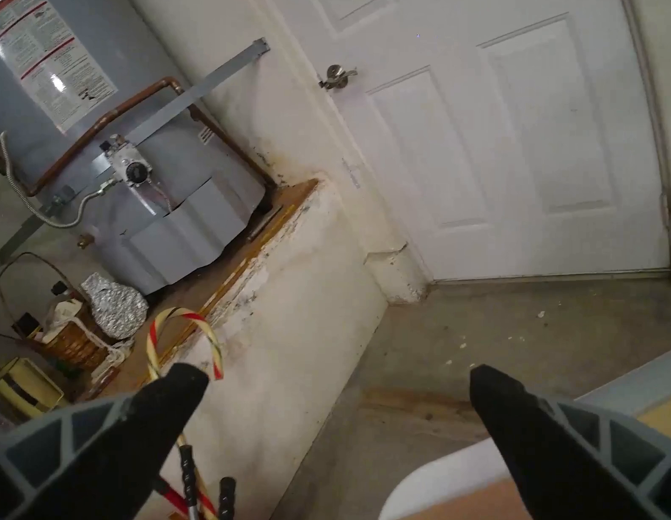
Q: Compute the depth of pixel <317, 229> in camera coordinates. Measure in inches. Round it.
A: Approx. 55 inches.
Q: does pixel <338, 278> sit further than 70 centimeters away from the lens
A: Yes.
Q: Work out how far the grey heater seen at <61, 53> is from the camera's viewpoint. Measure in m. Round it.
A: Approx. 0.97 meters.
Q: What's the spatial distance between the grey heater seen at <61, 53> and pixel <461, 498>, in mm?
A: Approx. 1284 millimeters.
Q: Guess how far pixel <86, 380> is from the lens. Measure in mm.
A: Approx. 1078 millimeters.
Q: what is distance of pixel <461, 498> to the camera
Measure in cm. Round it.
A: Approx. 23 centimeters.
